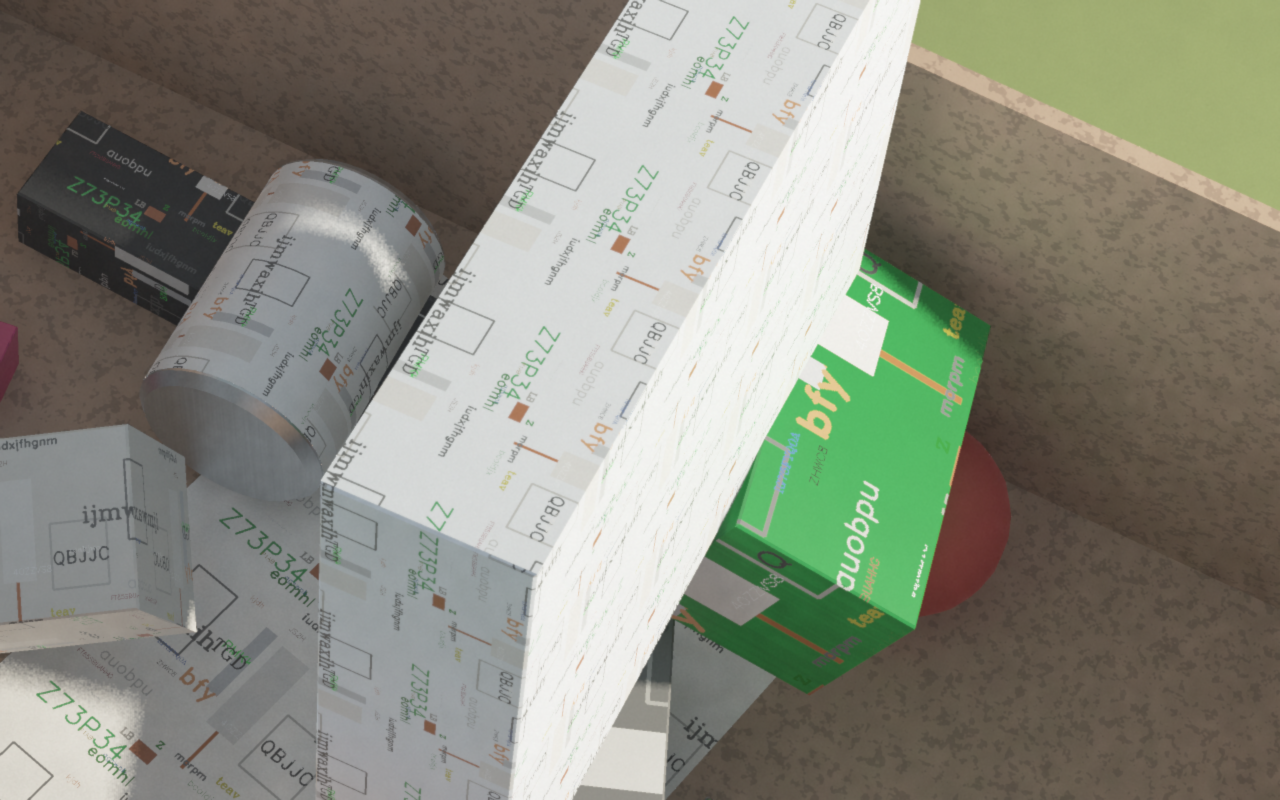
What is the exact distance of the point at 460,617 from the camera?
836mm

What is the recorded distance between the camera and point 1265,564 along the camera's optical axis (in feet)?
4.059

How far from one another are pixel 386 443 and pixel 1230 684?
1.679 ft

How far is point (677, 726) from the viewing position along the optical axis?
1.197m

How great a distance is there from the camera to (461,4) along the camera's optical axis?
3.832 feet

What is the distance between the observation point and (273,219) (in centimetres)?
119.7

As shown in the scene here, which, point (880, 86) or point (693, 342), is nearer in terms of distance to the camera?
point (693, 342)

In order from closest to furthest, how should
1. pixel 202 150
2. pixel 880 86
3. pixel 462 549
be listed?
pixel 462 549 → pixel 880 86 → pixel 202 150

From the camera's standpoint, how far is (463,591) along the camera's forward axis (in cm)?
82.6

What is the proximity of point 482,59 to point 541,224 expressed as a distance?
327 millimetres

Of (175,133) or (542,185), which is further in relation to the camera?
(175,133)

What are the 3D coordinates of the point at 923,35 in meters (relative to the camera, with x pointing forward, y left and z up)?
(2.556, -0.221, 0.284)

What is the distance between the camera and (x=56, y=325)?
1.239 meters

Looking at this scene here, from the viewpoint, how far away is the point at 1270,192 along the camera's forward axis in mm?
2532

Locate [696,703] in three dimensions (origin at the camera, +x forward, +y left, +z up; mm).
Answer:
(1202, -21, -111)

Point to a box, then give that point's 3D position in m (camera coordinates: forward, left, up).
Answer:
[845, 488], at (1.083, -0.068, -0.029)

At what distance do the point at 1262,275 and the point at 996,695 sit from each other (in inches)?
8.27

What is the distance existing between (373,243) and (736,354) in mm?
272
